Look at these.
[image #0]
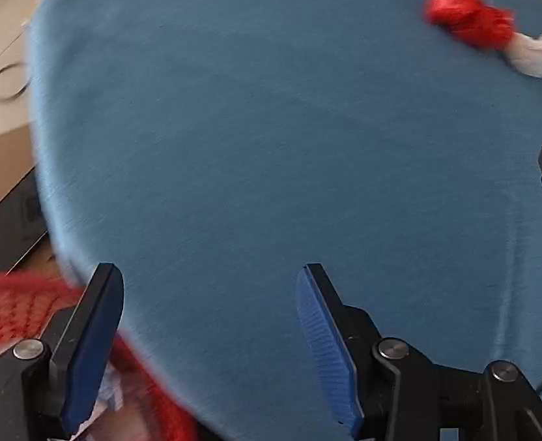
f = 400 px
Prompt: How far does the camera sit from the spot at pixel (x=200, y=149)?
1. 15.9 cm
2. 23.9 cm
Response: 2

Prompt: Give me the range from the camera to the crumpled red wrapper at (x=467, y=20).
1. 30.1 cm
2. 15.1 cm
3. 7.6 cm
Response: 1

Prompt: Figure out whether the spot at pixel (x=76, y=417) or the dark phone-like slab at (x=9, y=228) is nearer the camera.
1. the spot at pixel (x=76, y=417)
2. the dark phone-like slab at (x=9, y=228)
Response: 1

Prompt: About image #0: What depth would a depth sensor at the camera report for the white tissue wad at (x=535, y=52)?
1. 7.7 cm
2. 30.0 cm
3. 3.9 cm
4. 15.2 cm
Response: 2

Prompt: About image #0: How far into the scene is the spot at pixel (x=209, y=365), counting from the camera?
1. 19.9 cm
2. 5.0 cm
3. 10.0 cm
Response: 1

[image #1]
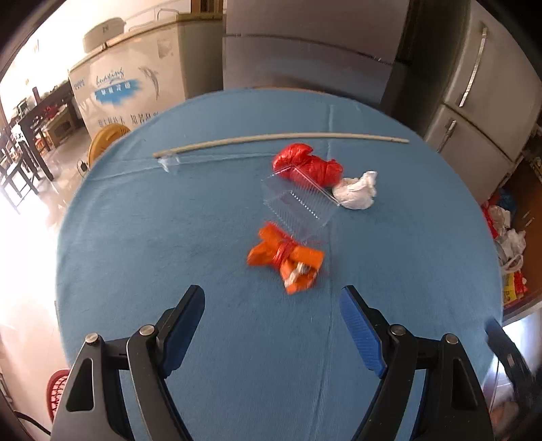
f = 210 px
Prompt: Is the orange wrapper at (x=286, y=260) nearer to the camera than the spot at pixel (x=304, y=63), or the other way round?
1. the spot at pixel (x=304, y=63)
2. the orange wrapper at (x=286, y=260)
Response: 2

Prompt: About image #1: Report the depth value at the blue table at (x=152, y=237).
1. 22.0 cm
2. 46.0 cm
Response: 1

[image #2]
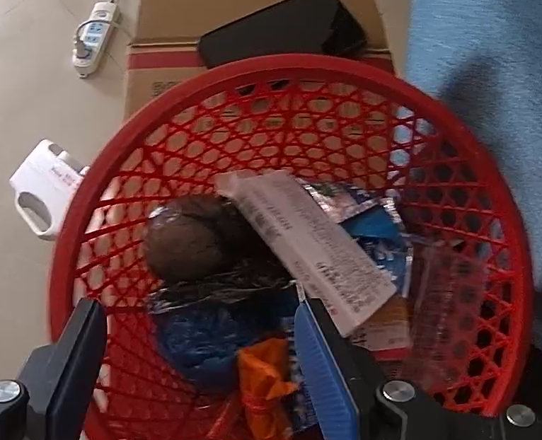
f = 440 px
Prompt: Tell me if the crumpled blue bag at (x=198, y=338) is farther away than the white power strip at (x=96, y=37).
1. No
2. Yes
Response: 1

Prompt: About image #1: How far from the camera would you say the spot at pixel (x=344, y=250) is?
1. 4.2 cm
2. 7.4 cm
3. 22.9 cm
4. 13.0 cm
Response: 3

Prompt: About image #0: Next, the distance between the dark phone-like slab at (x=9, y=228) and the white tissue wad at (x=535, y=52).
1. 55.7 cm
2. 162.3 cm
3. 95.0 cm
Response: 1

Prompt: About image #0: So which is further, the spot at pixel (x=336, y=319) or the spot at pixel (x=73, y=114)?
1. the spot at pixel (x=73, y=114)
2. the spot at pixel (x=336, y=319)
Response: 1

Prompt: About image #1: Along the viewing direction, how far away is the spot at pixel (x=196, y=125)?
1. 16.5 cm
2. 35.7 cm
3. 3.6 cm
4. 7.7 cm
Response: 2

